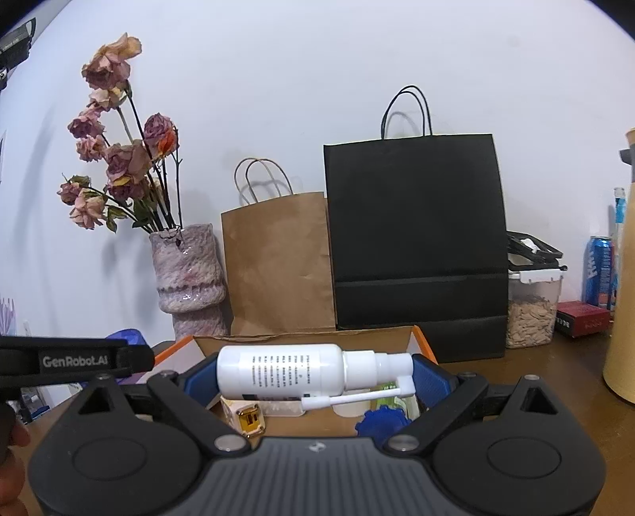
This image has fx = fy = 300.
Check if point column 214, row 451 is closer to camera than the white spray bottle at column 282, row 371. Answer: Yes.
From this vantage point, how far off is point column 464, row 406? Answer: Somewhere near 6.9 cm.
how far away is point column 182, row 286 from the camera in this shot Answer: 47.5 cm, roughly.
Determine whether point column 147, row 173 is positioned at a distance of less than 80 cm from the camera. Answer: Yes.
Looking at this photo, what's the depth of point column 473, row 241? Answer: I'd say 36.5 cm.
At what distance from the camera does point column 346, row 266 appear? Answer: About 41.8 cm.
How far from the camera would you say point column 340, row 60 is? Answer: I'd estimate 44.8 cm.
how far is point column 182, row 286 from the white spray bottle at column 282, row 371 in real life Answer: My estimate is 42.0 cm.
